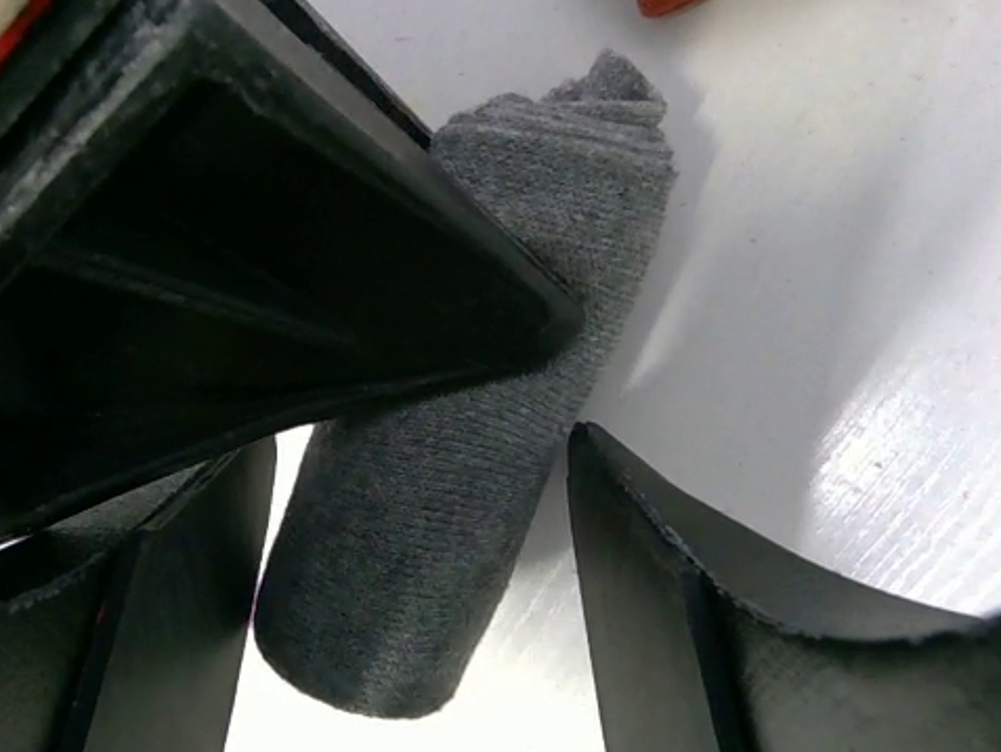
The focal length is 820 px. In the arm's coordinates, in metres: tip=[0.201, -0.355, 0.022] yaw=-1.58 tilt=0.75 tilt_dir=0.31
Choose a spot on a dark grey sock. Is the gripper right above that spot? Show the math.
Dark grey sock: pixel (410, 507)
Spot straight below the gripper: (419, 436)
Error right in the picture ≈ 0.008 m
Error up in the picture ≈ -0.002 m
Picture right, in the arm's axes = (cos(yaw), sin(yaw)) = (cos(-1.58), sin(-1.58)) = (-0.009, -1.000)
Picture up, in the arm's axes = (-sin(yaw), cos(yaw)) = (1.000, -0.009)
Move = error right × picture right + error up × picture up = 0.008 × (-0.009, -1.000) + (-0.002) × (1.000, -0.009) = (-0.002, -0.008) m
Target = tip + move = (0.201, -0.355) + (-0.002, -0.008) = (0.199, -0.363) m
Distance to move = √((-0.002)² + (-0.008)²) = 0.008 m
Lined up (within 0.02 m)? 0.008 < 0.02, so yes
